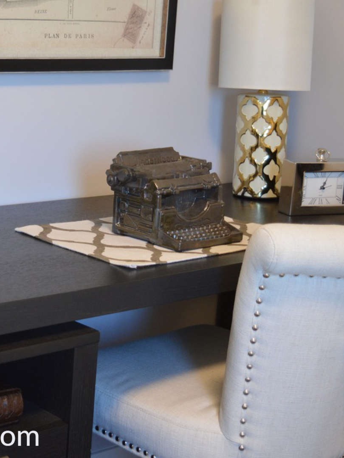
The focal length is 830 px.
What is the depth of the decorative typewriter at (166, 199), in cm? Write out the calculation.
Edges: (113, 231), (240, 231)
Actual size ~ 24.4 cm
Size in pixels = 240 - 113 = 127 px
Distance from the camera = focal length * actual size / size in pixels = 830 * 24.4 / 127 = 159.5 cm
